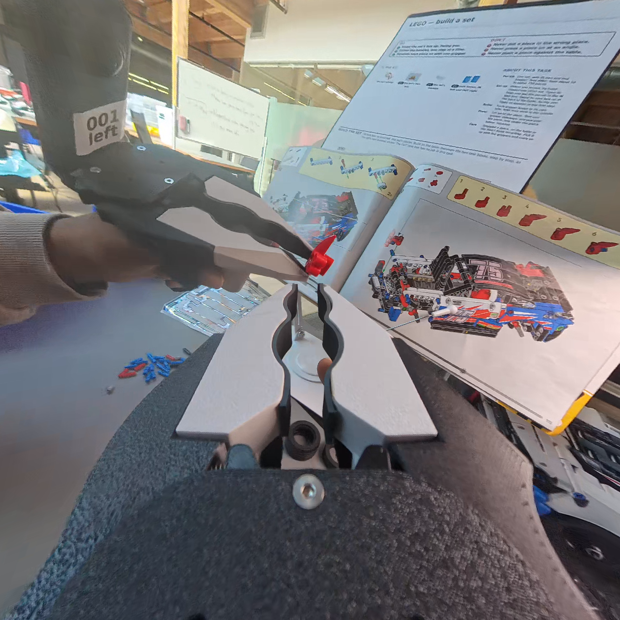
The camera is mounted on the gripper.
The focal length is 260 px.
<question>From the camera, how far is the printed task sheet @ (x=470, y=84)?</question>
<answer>Depth: 329 millimeters.</answer>
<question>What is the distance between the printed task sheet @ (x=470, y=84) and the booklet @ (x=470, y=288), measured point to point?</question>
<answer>Just about 271 millimeters.</answer>
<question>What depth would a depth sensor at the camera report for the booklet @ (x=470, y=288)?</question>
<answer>Its depth is about 275 millimeters.</answer>
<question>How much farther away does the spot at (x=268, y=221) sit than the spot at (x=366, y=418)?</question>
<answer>Approximately 121 millimeters.</answer>
